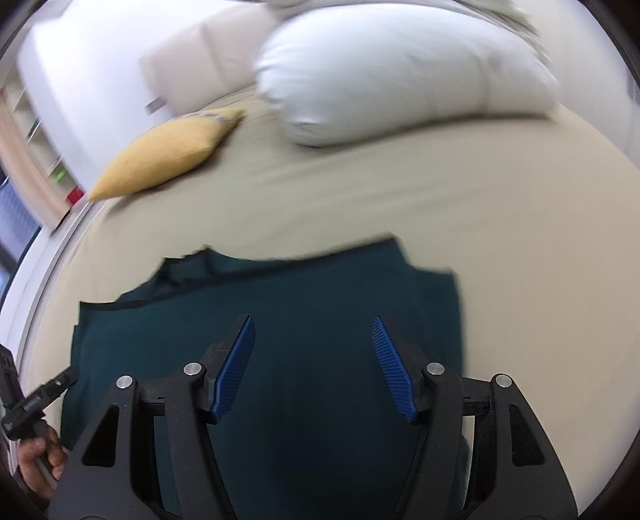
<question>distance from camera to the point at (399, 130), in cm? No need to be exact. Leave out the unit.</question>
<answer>30</answer>
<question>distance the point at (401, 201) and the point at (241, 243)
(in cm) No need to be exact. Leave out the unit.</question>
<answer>17</answer>
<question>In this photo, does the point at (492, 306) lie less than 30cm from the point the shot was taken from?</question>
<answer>yes</answer>
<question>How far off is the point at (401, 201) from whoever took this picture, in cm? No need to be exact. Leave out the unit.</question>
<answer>23</answer>
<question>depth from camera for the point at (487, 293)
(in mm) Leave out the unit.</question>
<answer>149</answer>
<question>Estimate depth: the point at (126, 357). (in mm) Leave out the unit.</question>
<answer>197</answer>
